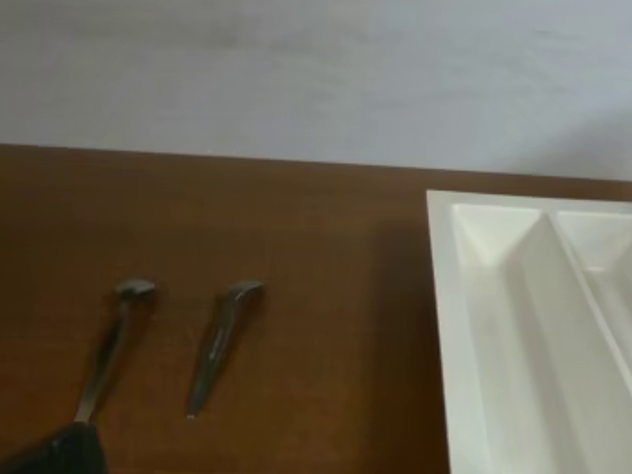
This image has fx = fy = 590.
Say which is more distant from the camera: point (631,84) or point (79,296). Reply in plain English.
Of point (631,84) and point (79,296), the one farther from the camera is point (631,84).

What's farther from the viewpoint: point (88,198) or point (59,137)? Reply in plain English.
Out of point (88,198) and point (59,137), the one further from the camera is point (59,137).

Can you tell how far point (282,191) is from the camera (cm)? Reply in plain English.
The camera is separated from point (282,191) by 57.0cm.

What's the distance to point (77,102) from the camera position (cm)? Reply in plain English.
In camera coordinates, point (77,102) has a depth of 62.9cm.

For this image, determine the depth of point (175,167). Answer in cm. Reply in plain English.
Along the camera's viewing axis, point (175,167) is 61.3cm out.

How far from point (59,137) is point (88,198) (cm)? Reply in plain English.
The 3D distance between point (88,198) and point (59,137) comes to 13.2cm.

